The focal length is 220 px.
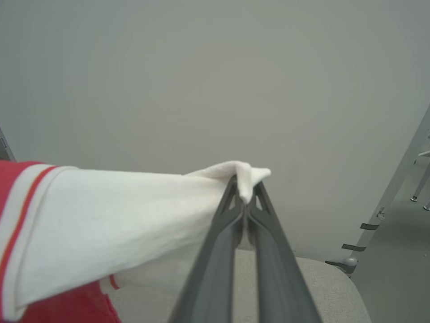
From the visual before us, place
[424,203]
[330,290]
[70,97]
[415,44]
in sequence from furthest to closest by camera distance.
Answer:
[424,203] > [70,97] > [330,290] > [415,44]

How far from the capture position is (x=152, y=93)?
1.764ft

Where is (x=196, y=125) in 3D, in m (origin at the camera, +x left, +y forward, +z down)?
(0.045, 0.548, -0.089)

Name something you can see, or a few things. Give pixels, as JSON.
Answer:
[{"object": "garment", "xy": [130, 215]}]

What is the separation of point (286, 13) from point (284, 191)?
0.41m

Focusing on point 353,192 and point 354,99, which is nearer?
point 354,99

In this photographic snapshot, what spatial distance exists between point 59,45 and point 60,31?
0.116 ft

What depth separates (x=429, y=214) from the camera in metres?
1.24

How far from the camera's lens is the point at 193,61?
474mm

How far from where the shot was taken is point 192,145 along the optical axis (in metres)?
0.58

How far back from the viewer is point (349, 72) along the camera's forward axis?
39.8 centimetres

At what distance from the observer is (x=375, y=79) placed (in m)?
0.39

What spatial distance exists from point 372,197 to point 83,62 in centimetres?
78.3

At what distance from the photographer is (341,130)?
0.46 metres

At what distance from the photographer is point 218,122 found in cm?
52.8

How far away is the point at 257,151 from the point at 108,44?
41.8cm

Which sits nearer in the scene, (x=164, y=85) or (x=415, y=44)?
(x=415, y=44)

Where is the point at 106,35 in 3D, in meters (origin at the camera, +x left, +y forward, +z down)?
(0.238, 0.499, -0.277)
